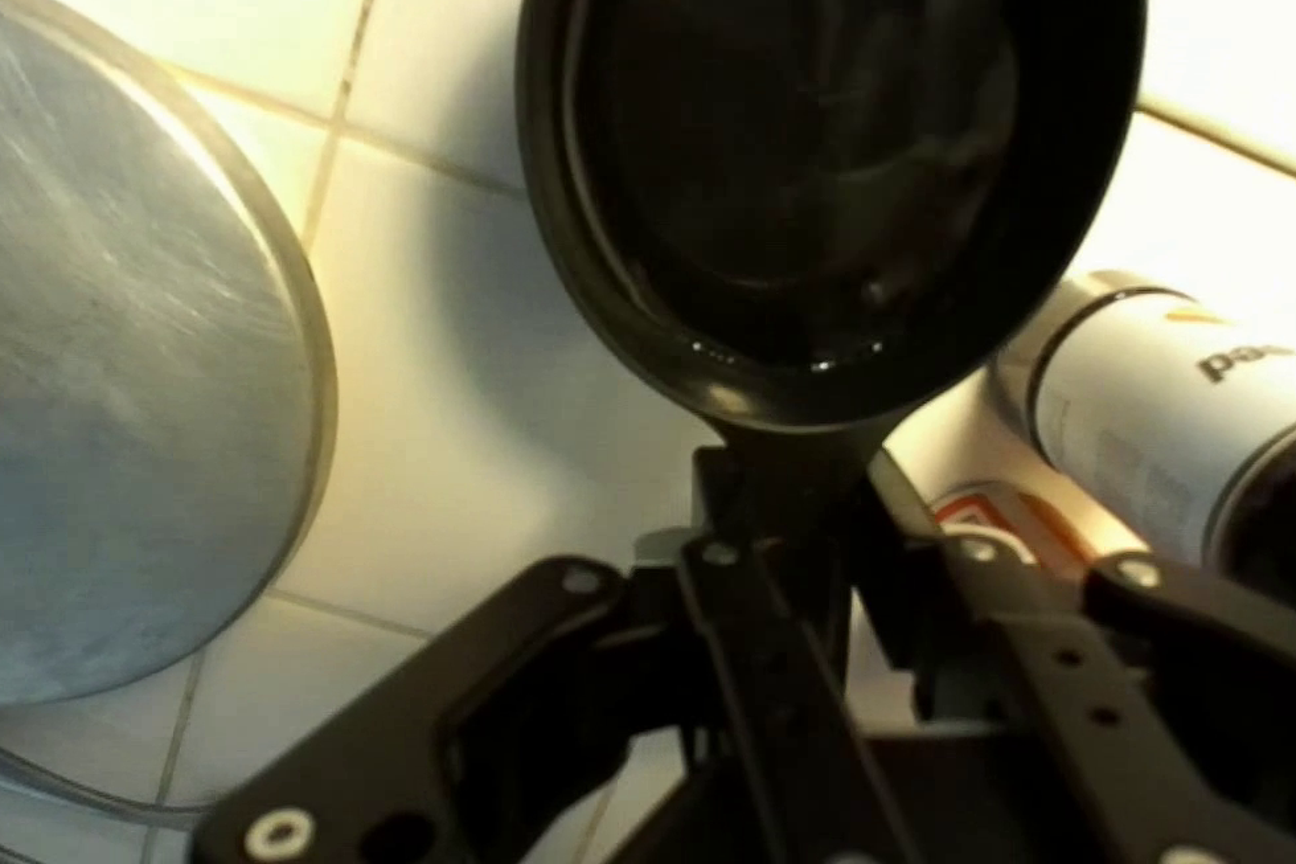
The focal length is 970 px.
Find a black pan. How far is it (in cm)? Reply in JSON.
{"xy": [831, 163], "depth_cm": 16.7}
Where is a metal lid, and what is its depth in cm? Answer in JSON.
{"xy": [101, 310], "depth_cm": 18.0}
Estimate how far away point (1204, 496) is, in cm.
15.5
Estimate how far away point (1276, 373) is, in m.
0.156
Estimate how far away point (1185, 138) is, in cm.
20.8
